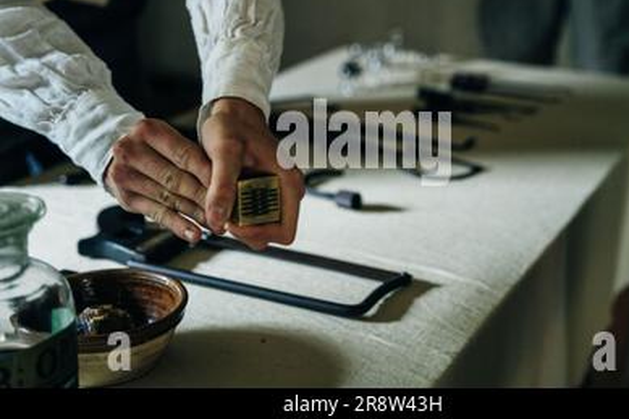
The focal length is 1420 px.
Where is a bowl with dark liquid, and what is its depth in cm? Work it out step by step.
Position in the image: (123, 322)
Edges: (81, 387), (156, 274)
Size in the image = sqrt((156 - 81)^2 + (387 - 274)^2) = 136 px
True size ≈ 11.1 cm
Distance from the camera = focal length * true size / size in the image = 1420 * 11.1 / 136 = 115.9 cm
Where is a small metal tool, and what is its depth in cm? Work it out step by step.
Position in the image: (257, 201)
Edges: (246, 225), (269, 175)
Size in the image = sqrt((269 - 246)^2 + (225 - 175)^2) = 55 px
True size ≈ 4.6 cm
Distance from the camera = focal length * true size / size in the image = 1420 * 4.6 / 55 = 118.8 cm
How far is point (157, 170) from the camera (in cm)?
116.6
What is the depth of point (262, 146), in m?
1.197
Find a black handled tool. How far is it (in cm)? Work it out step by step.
Position in the image: (165, 246)
Edges: (81, 240), (405, 285)
Size in the image = sqrt((405 - 81)^2 + (285 - 240)^2) = 327 px
True size ≈ 31.2 cm
Distance from the camera = focal length * true size / size in the image = 1420 * 31.2 / 327 = 135.5 cm
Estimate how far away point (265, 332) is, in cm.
122.3
